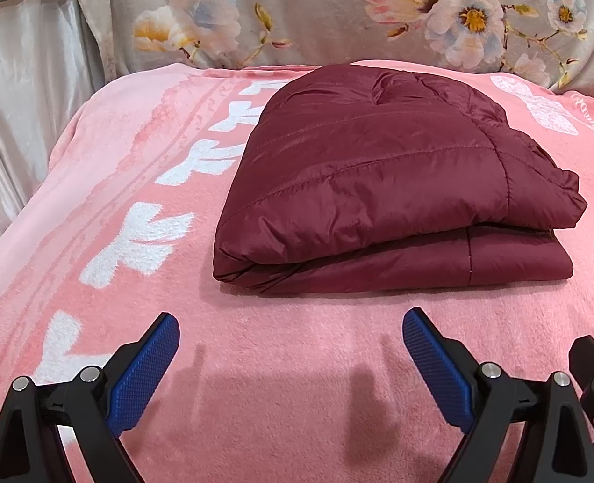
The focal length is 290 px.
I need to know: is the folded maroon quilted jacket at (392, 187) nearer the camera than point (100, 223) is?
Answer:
Yep.
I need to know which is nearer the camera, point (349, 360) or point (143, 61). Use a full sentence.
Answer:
From the camera's viewpoint, the closer of point (349, 360) and point (143, 61) is point (349, 360).
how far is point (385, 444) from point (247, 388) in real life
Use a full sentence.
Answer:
The distance separating point (247, 388) and point (385, 444) is roughly 74 mm.
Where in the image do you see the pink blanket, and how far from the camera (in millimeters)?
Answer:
(289, 393), 129 mm
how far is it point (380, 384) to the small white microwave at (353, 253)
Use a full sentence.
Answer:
I can't see the small white microwave here.
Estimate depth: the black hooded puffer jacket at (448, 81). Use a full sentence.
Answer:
There isn't a black hooded puffer jacket in this view.
